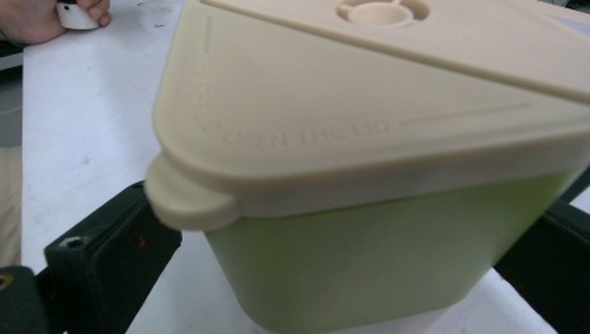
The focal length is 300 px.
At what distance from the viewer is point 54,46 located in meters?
0.343

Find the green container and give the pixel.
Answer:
[362,263]

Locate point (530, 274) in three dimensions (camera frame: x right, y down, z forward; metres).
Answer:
(0.057, 0.026, 0.072)

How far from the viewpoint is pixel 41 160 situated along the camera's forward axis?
216 millimetres

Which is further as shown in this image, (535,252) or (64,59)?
(64,59)

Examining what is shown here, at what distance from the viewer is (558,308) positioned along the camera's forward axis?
0.066 metres

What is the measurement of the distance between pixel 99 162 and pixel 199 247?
0.110 m

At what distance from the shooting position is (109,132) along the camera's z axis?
233 millimetres

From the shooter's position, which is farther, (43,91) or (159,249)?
(43,91)

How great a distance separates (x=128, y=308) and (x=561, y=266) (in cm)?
9.5

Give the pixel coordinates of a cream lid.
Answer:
(390,103)

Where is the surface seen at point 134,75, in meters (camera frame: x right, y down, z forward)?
(-0.153, -0.087, 0.288)

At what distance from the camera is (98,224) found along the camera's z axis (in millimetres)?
65

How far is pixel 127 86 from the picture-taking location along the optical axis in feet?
0.901

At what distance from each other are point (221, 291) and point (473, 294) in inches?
4.60

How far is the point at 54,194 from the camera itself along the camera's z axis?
0.193m

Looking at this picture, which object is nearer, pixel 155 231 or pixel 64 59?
pixel 155 231

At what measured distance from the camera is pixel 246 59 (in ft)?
0.147

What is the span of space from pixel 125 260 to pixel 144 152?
16.8 cm
